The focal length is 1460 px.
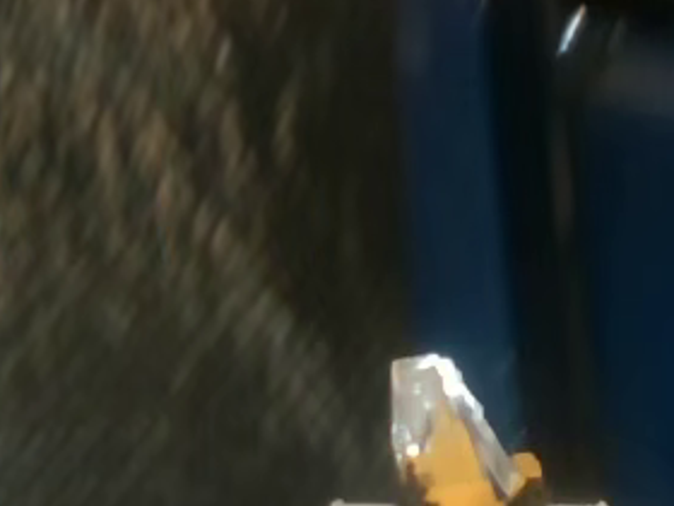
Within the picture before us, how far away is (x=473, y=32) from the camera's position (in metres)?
0.656

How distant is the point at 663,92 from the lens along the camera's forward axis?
2.181 feet

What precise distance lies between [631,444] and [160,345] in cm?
22.2

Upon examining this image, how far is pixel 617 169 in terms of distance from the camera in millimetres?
639

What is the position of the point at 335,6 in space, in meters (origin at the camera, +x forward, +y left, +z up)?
(0.556, 0.001, 0.093)

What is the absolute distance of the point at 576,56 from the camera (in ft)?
2.099

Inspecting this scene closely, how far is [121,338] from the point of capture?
487 millimetres

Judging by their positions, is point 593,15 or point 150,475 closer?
point 150,475

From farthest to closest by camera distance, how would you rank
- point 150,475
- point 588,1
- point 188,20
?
point 588,1 → point 188,20 → point 150,475

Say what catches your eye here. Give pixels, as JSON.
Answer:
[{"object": "plug", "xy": [436, 420]}]

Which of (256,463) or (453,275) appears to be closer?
(256,463)

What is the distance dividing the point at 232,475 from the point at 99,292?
75mm

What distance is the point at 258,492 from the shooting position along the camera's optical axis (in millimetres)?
501

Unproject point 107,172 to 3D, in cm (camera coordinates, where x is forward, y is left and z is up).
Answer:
(49.4, 7.5, 2.7)

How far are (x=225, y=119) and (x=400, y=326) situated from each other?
100 mm

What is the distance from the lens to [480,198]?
25.04 inches

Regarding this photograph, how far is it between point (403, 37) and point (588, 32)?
0.374 feet

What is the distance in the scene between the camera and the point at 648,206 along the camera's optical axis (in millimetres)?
643
